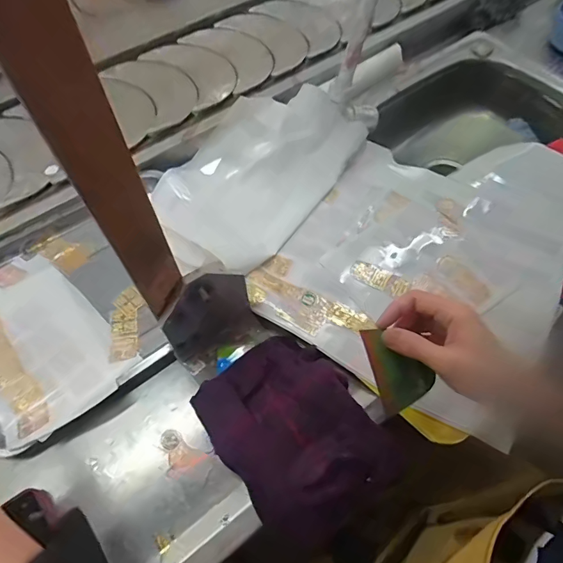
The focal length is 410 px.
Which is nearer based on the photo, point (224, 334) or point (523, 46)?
point (224, 334)

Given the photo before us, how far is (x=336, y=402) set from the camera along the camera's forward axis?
0.410 meters

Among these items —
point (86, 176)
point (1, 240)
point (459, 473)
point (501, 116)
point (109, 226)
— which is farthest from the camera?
point (501, 116)

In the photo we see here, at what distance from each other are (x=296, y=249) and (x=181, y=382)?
22.0 centimetres

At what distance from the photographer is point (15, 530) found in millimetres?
282

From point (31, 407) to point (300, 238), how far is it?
14.47 inches

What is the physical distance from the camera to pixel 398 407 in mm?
386

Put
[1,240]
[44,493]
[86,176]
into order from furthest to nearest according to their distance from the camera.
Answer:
1. [1,240]
2. [44,493]
3. [86,176]

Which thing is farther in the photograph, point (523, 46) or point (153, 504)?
point (523, 46)

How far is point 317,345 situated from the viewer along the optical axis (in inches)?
18.64

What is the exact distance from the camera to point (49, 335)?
0.490 meters

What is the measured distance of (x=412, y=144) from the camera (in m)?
0.800

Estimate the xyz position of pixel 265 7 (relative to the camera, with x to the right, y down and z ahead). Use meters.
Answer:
(-0.030, -0.512, 0.818)

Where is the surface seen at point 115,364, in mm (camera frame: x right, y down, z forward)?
(-189, 95, 465)

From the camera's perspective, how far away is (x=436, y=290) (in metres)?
0.515

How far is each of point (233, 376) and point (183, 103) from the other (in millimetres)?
459

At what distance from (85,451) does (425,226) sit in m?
0.506

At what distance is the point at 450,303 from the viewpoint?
36.6cm

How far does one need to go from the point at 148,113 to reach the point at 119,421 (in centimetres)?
49.1

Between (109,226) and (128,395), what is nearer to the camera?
(109,226)

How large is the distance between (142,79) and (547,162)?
2.156 ft

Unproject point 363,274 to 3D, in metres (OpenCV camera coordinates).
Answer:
(0.106, -0.007, 0.527)

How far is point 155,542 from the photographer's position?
1.239 feet
